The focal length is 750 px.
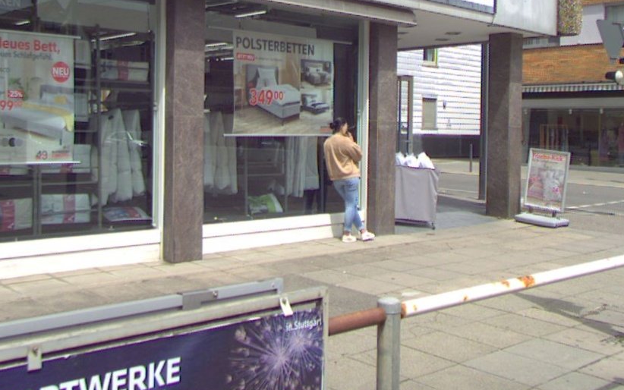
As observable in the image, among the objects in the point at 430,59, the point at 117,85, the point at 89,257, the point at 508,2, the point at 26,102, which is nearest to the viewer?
the point at 26,102

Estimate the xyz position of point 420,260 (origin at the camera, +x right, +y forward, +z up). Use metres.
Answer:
(1.14, 8.29, -0.67)

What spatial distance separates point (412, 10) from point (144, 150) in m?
3.89

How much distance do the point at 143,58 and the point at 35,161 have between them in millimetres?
2043

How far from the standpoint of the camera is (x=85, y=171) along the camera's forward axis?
25.9ft

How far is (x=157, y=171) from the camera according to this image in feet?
25.5

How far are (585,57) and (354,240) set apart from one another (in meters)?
21.1

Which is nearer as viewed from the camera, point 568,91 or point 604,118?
point 568,91

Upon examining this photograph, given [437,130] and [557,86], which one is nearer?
[557,86]

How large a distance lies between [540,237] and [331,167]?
3.08m

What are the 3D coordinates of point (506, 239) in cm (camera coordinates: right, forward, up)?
(250, 1017, -54)

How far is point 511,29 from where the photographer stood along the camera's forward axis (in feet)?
39.7

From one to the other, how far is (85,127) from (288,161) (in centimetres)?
309

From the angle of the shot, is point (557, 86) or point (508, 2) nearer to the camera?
point (508, 2)

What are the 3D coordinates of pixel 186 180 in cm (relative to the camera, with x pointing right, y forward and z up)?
(-129, 766, 14)

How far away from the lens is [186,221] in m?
7.70

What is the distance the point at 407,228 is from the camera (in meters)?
10.5

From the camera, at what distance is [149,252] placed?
25.3 feet

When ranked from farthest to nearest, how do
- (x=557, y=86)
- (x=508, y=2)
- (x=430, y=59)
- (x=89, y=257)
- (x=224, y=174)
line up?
(x=430, y=59)
(x=557, y=86)
(x=508, y=2)
(x=224, y=174)
(x=89, y=257)

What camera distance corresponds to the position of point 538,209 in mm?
12272

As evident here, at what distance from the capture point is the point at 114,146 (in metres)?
8.37

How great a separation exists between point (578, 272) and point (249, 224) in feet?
11.5

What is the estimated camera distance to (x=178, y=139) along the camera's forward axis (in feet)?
24.8
